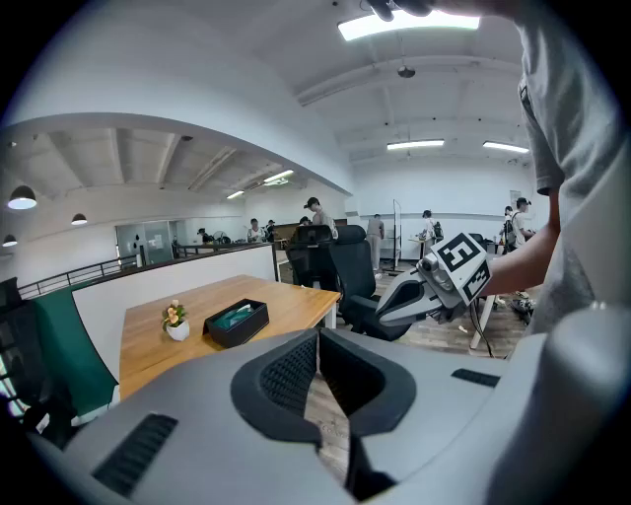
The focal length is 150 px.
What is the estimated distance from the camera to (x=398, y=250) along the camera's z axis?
388.2 centimetres

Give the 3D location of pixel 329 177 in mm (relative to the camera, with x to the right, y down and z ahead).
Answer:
(340, -1714, 3097)

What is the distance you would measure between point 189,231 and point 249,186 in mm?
3010

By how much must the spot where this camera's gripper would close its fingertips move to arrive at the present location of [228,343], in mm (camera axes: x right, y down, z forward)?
(-290, 243, 291)

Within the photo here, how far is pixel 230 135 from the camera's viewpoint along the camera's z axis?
1.182 m

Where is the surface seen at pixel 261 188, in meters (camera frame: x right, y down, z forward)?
(-2.233, -2.734, 5.790)

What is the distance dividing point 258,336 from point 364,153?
16.783 feet

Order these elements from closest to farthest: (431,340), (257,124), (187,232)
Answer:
1. (431,340)
2. (257,124)
3. (187,232)

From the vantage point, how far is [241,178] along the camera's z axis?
205.75 inches

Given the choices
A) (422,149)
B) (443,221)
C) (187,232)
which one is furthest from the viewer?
(187,232)

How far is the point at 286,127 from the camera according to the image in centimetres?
186.5

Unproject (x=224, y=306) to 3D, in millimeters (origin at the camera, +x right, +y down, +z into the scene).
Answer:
(-507, 298, 733)

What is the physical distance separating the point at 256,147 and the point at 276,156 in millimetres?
353

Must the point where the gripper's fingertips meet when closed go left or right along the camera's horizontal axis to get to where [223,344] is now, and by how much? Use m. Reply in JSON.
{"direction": "left", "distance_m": 0.324}

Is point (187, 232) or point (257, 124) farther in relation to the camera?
point (187, 232)

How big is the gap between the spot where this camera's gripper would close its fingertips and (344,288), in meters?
1.108

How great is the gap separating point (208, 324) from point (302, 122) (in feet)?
10.250

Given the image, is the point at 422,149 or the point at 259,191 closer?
the point at 422,149

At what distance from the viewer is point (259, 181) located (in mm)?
5128

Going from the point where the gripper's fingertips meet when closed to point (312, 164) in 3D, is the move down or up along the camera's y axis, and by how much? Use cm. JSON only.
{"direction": "up", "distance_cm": 170.1}

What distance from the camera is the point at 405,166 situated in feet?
11.699

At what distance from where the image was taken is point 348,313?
1076mm

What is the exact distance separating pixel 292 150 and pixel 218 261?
1.941 m

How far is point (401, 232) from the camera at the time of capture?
3.989m

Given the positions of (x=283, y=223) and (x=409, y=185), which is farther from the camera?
(x=283, y=223)

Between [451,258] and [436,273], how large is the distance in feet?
0.117

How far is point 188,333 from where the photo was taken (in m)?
0.458
